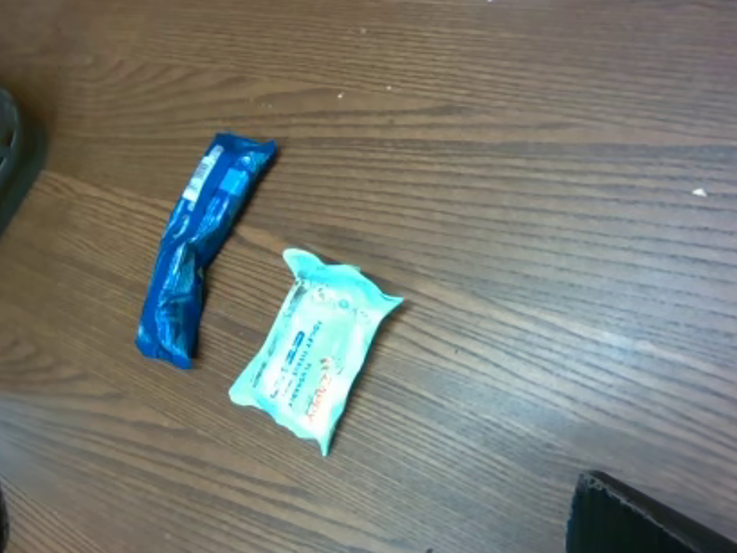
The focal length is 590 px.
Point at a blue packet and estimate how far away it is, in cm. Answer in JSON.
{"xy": [235, 163], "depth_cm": 44.5}
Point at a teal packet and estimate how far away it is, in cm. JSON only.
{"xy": [298, 377], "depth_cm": 39.2}
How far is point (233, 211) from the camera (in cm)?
44.8
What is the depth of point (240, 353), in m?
0.446
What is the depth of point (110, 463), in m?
0.484
